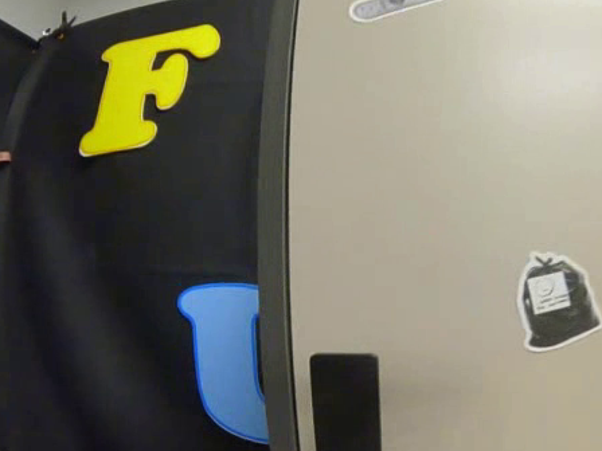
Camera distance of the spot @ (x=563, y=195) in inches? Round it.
7
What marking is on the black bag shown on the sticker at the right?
A white square label
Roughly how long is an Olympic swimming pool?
50 metres
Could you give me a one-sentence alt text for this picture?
A beige panel with stickers stands in front of a black backdrop decorated with a yellow letter F and a blue letter.
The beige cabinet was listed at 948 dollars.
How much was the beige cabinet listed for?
The beige cabinet was listed at 948 dollars.
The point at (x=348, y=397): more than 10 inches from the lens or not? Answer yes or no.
no
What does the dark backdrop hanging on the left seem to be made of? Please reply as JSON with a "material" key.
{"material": "fabric"}
